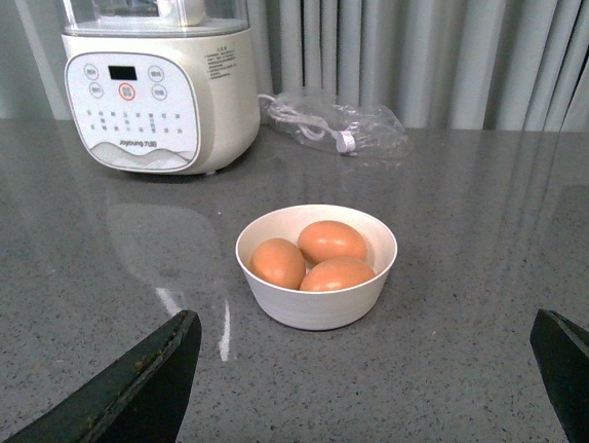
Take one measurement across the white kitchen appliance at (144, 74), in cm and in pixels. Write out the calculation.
Actual size ≈ 21.0 cm
Edge pixels: (66, 80), (253, 66)
Size in pixels = √((253 - 66)² + (80 - 66)²) = 188 px
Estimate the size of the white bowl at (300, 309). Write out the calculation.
Actual size ≈ 10.7 cm
Edge pixels: (241, 267), (390, 267)
Size in pixels = 390 - 241 = 149 px
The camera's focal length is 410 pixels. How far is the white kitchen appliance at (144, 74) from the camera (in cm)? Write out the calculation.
Distance = focal length × actual size / size in pixels = 410 × 21.0 / 188 = 45.8 cm
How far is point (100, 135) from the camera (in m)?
0.462
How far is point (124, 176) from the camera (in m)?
0.518
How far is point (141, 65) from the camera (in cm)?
41.6
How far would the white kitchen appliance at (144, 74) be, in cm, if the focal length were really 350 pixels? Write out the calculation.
Distance = focal length × actual size / size in pixels = 350 × 21.0 / 188 = 39.1 cm
